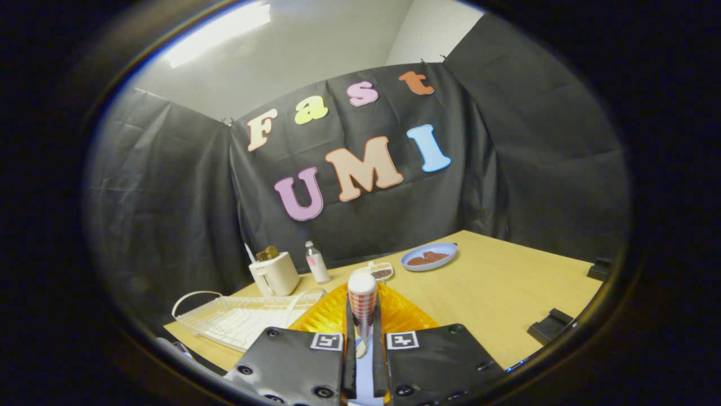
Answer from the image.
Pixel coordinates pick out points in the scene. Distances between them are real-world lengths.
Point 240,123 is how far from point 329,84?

Approx. 30.4 in.

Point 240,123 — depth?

Approx. 41.3 in.

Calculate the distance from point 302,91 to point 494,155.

Approx. 53.8 in.

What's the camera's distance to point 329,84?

Approx. 39.9 in.

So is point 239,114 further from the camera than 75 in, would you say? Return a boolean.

False

